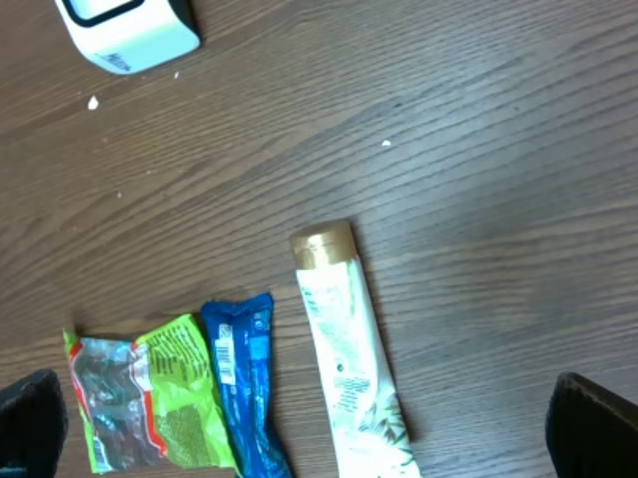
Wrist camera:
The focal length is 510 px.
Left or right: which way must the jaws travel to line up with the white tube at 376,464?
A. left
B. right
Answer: B.
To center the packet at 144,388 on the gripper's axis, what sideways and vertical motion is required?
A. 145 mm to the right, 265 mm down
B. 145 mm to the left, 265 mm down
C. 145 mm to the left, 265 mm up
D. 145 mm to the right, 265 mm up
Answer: B.
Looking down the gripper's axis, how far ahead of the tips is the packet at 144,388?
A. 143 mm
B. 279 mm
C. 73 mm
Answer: B.
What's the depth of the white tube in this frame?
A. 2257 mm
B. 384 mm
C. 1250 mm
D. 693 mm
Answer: B.
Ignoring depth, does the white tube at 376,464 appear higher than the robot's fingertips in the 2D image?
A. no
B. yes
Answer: A.
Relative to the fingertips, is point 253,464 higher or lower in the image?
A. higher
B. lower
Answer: B.
